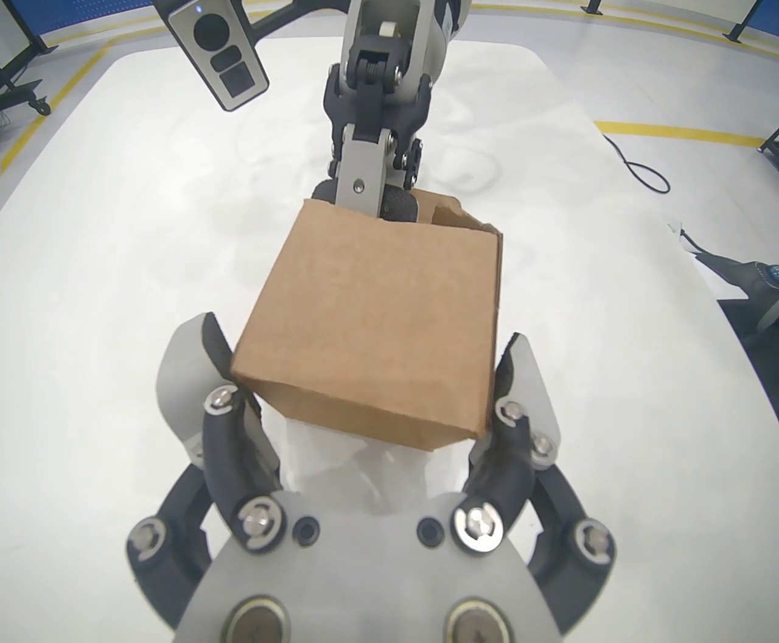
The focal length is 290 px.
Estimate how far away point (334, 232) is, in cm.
11.3
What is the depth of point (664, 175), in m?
1.151
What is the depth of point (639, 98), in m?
1.410
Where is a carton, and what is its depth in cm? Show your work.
Pixel: (378, 316)
Opposite edges: (259, 295), (495, 349)
Apparent size = √((495 - 259)² + (349 - 295)²) = 242 px
Physical size ≈ 7.9 cm
Depth = focal length × physical size / apparent size = 290 × 7.9 / 242 = 9.5 cm
